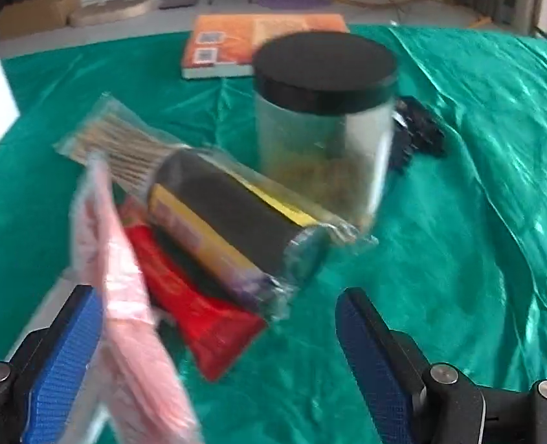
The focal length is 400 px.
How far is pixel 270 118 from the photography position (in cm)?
19.9

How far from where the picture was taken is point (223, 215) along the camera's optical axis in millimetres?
196

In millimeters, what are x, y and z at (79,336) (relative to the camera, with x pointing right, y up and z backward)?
(-47, -30, -88)

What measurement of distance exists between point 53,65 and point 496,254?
58.0 cm

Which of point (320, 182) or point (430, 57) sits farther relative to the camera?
point (430, 57)

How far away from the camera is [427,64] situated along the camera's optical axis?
16.63 inches

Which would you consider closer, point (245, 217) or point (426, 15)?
point (245, 217)

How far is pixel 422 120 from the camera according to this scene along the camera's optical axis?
0.31 m

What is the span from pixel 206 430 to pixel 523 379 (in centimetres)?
16.6

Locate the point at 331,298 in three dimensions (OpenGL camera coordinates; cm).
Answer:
(3.3, -4.2, -22.0)

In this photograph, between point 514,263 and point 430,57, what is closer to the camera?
point 514,263

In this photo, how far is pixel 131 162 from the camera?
0.27m

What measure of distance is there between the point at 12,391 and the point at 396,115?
0.30m

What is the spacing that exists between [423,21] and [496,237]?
2129 mm

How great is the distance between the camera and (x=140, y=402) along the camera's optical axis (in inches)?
5.36

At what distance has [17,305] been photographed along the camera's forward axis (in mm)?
212

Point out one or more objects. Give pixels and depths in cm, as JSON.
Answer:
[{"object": "pink towel pack", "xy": [134, 314], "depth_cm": 16.5}, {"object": "black lid", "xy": [325, 69], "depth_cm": 18.2}, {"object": "dark roll pack", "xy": [239, 230], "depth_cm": 19.0}, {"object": "red pack", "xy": [196, 309], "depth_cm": 18.6}]

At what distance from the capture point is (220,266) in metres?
0.19
